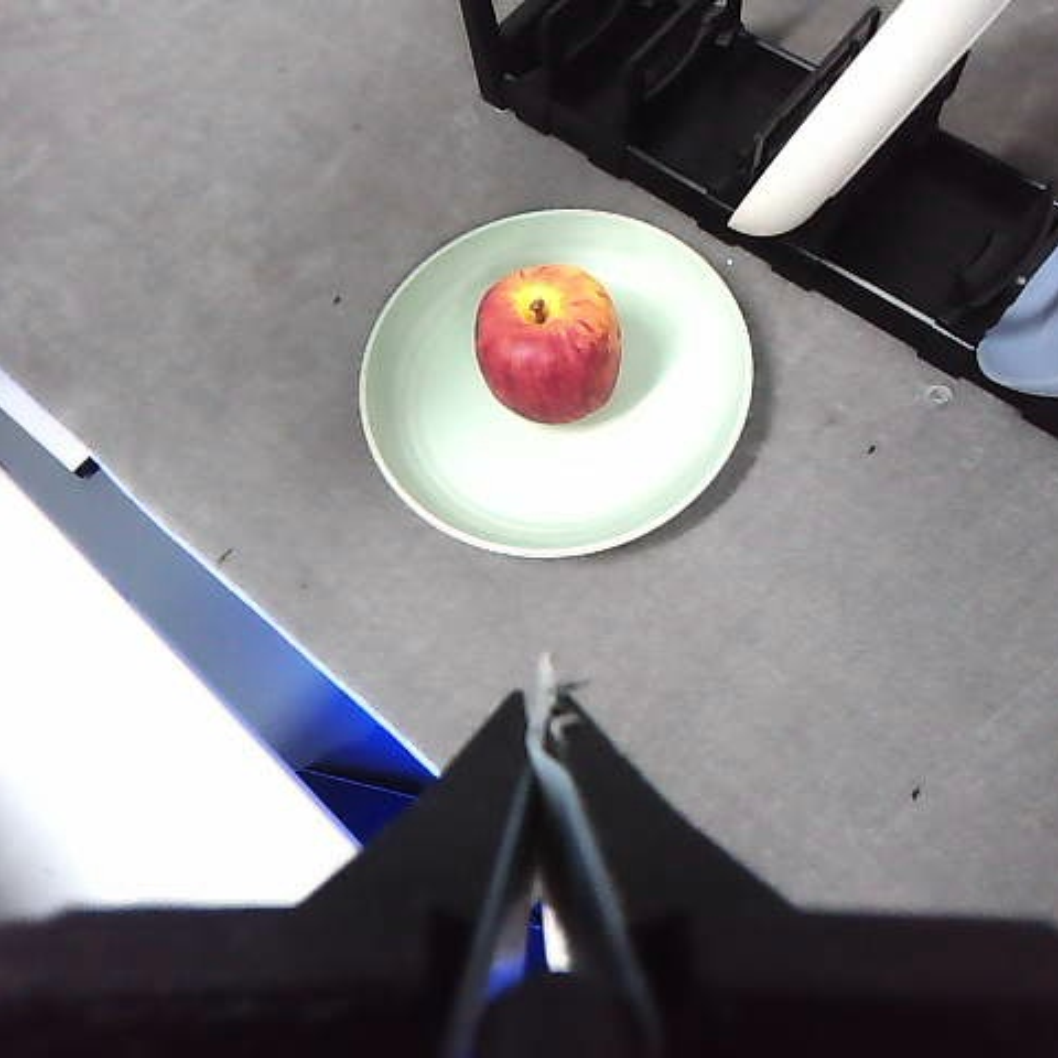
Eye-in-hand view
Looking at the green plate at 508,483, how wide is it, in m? about 0.197 metres
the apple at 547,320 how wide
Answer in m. about 0.068 metres
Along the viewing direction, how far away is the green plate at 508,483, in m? about 0.501 metres
